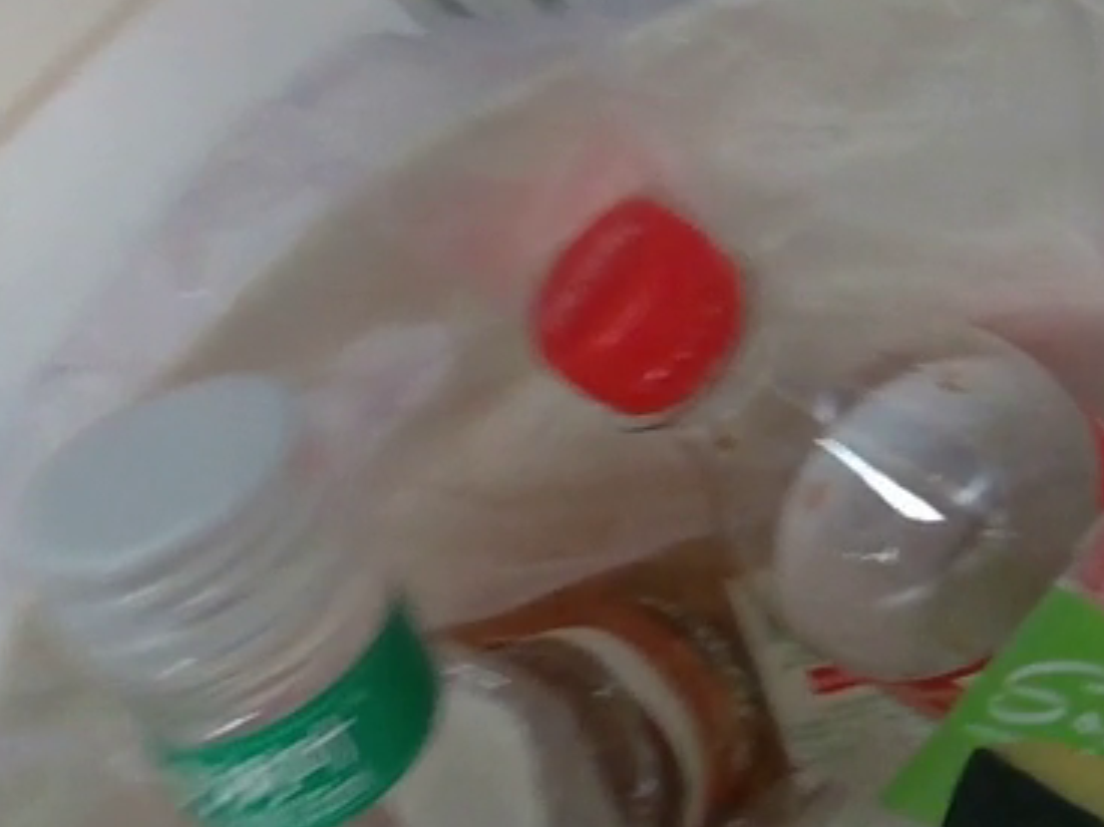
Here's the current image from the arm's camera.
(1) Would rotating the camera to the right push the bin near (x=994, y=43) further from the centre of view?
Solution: no
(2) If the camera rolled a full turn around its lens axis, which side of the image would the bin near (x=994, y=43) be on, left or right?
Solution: right
